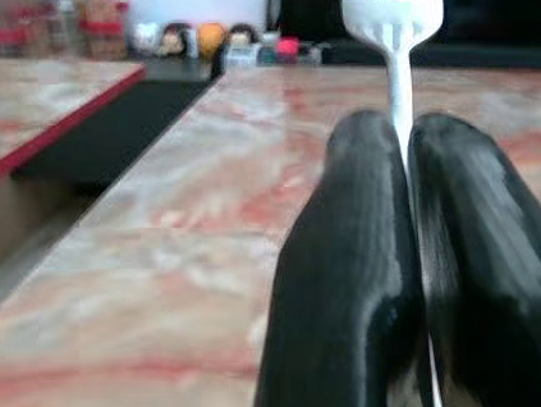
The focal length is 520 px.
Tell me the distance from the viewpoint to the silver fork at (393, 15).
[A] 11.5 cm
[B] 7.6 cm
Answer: A
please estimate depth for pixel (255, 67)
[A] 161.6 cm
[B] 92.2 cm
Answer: B
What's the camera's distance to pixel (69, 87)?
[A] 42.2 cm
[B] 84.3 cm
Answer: B
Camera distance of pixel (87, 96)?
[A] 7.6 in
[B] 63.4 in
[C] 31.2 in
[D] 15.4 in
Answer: C
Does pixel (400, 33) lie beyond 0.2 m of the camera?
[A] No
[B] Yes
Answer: A
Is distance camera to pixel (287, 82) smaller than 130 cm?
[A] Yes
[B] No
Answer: A
